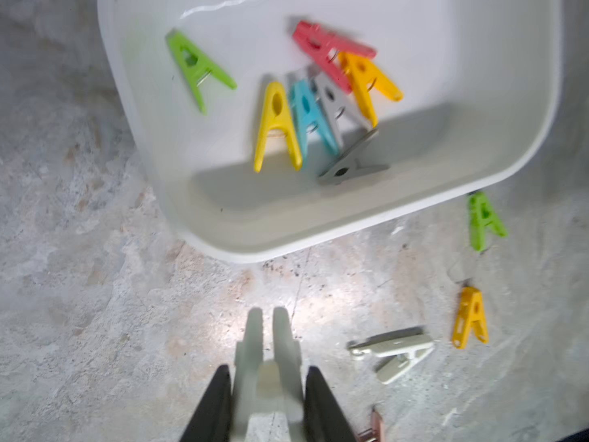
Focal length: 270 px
### Estimate how far from the lens the spot at pixel [398, 85] is. Report lengths in centimeters.
22.4 cm or so.

### At what distance from the camera does the spot at pixel [338, 94] appear in centimeters?
I'd estimate 20.7 cm.

### How far off is the spot at pixel [38, 98] from whoever took this picture in centimeters?
Depth: 16.1 cm.

### depth of the spot at pixel [579, 413]
Report lengths in centimeters.
Estimated at 35.3 cm.

